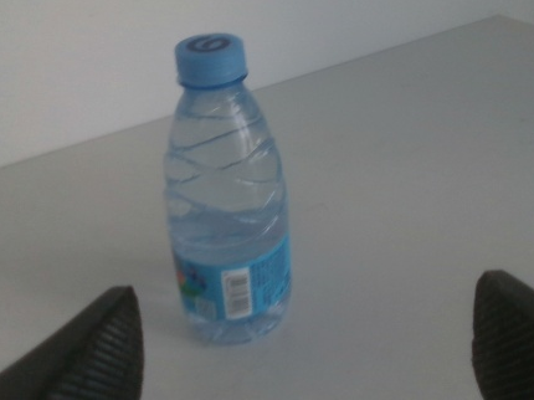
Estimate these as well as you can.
I need the width of the blue cap at pixel (209, 54). I'd put it at 3.1 cm.
Work out how far the blue cap at pixel (209, 54) is from the bottle at pixel (236, 292). Just about 12.9 cm.
Depth-wise, the bottle at pixel (236, 292) or the blue cap at pixel (209, 54): which comes first? That would be the blue cap.
